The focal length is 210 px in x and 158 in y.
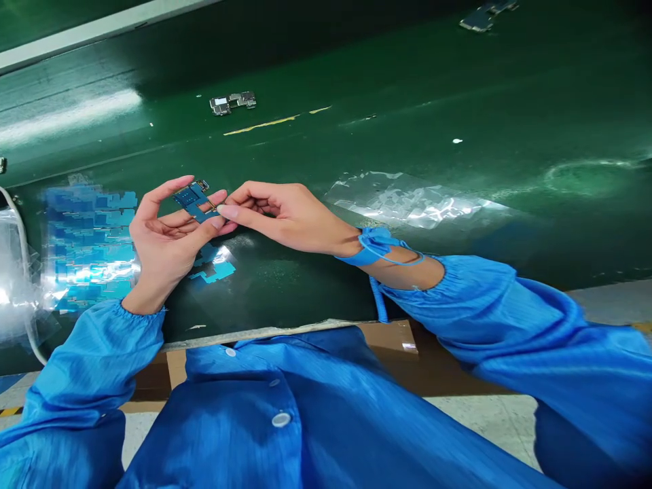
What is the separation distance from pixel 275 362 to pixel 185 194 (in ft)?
1.217

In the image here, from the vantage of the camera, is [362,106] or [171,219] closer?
[171,219]

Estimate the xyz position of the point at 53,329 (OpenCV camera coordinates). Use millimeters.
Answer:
(-354, 166, 164)

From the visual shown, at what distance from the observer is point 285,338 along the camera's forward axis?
1.250 feet

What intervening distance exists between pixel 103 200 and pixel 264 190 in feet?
0.841

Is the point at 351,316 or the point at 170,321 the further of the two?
the point at 351,316

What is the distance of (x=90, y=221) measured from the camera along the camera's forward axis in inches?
7.94

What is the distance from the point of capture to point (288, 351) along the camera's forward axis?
1.116ft

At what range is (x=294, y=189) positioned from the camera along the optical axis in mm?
204

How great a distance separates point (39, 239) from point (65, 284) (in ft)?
0.352

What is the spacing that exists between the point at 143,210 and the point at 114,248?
150 mm

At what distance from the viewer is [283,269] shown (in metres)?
0.301

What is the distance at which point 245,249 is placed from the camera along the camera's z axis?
28.4cm

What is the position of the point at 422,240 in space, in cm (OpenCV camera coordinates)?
(11.0, -0.8, 37.0)

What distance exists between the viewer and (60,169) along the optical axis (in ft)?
0.621

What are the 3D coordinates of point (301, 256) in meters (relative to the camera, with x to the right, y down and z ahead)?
(-0.030, 0.021, 0.309)

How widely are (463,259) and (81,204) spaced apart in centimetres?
49.4

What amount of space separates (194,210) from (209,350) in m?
0.356

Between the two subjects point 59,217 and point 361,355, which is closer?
point 59,217

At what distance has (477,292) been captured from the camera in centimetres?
29.2

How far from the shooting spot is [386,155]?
36.2 centimetres
